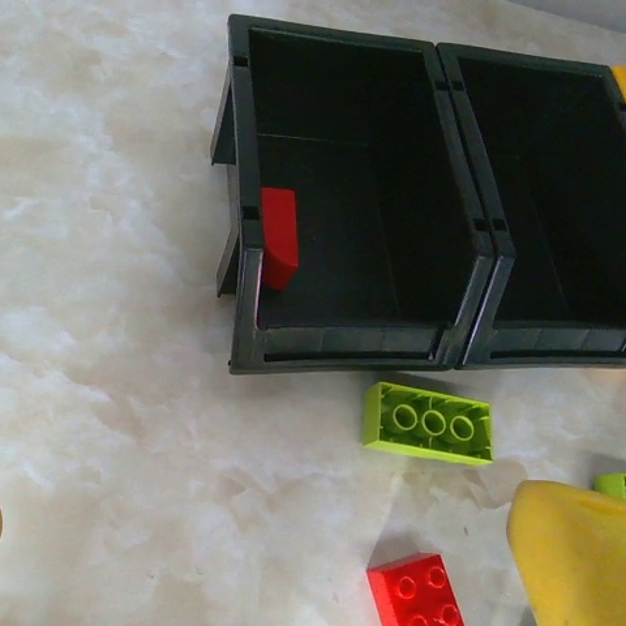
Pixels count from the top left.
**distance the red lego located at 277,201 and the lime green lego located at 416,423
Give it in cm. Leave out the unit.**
13.8

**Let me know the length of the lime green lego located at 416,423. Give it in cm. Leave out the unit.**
6.7

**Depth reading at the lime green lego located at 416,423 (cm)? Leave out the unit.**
26.2

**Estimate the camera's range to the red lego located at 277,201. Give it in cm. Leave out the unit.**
28.1

